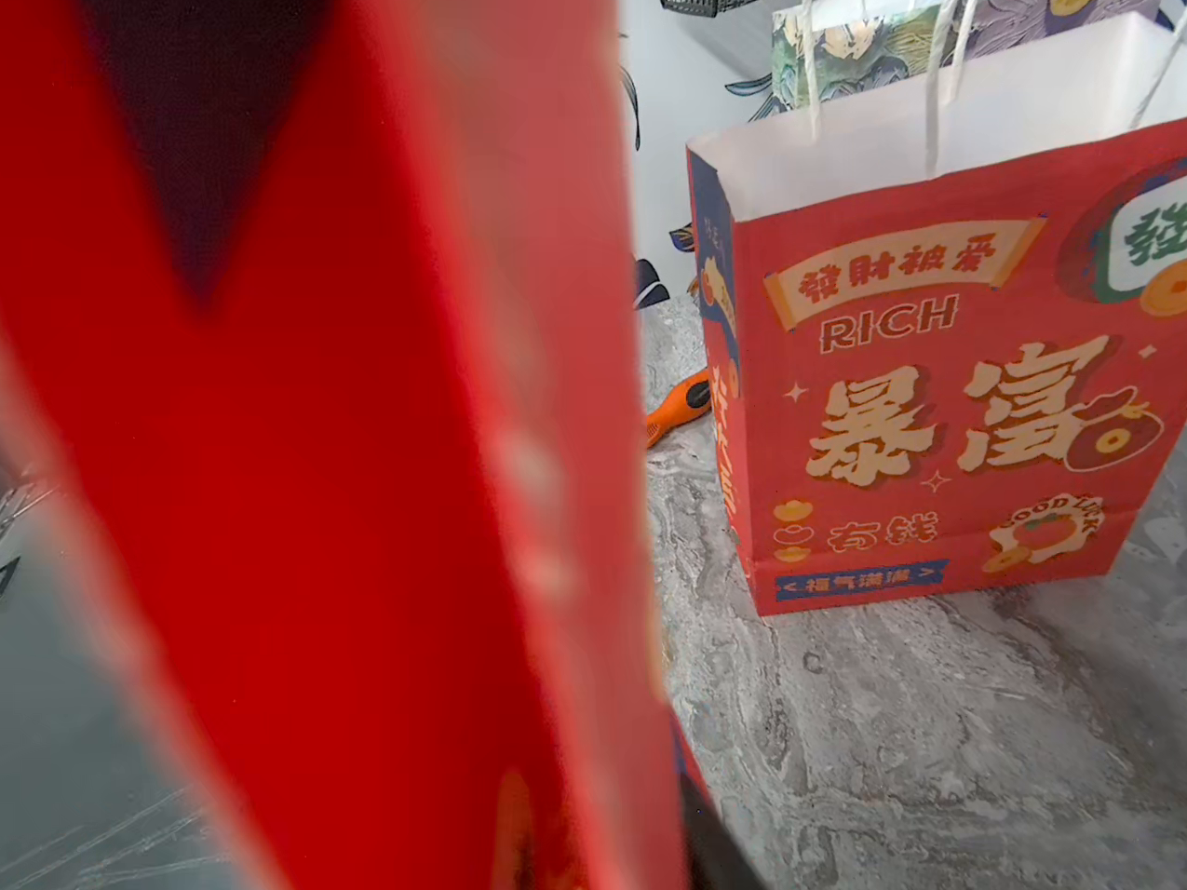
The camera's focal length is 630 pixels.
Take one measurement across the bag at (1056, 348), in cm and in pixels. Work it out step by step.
Actual size: about 26.7 cm
Endpoints: (966, 67), (1120, 545)
Size in pixels = sqrt((1120 - 966)^2 + (545 - 67)^2) = 502 px
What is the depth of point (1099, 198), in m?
0.245
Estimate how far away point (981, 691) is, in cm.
35.8
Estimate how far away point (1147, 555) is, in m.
0.390
